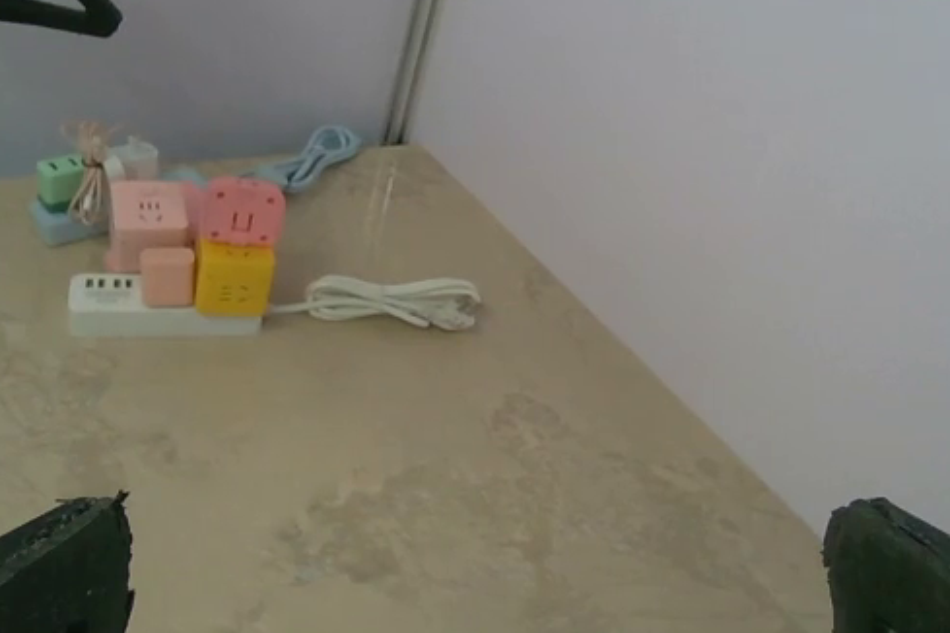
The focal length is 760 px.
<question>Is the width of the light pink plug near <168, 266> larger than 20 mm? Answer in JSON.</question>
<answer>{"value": true}</answer>
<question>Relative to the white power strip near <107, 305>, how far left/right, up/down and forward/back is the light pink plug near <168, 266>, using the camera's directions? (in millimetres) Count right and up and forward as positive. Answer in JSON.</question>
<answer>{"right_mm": 55, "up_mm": 33, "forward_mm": -9}</answer>
